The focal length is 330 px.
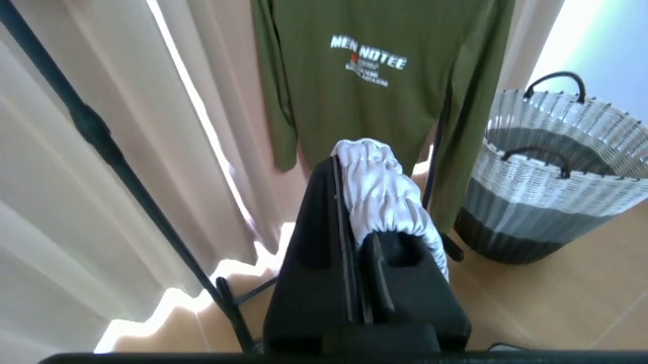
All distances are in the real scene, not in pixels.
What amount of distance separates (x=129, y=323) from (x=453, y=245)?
1.095m

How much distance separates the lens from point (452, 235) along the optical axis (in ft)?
3.798

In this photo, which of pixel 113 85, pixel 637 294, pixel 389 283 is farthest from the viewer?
pixel 637 294

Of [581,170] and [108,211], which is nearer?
[108,211]

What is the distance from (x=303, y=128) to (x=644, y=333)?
110.5cm

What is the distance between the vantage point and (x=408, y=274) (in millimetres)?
79

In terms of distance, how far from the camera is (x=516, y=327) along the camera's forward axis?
947 millimetres

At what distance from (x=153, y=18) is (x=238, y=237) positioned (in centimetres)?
66.8

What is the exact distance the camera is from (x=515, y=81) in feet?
4.329

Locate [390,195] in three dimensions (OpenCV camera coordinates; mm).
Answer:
(20, 4, 96)

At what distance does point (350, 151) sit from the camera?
117 millimetres

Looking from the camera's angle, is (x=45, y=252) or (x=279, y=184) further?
(x=279, y=184)

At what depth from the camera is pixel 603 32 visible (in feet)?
3.901

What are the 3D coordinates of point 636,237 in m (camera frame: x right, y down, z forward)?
(1.065, 0.194, 1.098)

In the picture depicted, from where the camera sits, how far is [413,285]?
0.249 feet

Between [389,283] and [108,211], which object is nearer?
[389,283]

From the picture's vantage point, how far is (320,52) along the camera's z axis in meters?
0.616

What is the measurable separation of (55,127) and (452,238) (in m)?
1.131

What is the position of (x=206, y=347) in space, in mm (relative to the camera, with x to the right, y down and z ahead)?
(-355, 520, 1015)

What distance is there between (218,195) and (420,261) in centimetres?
85.5

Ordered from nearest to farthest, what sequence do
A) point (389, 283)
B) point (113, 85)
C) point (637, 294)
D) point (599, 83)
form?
1. point (389, 283)
2. point (113, 85)
3. point (637, 294)
4. point (599, 83)

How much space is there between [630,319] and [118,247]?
1.431 m

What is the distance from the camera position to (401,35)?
21.47 inches
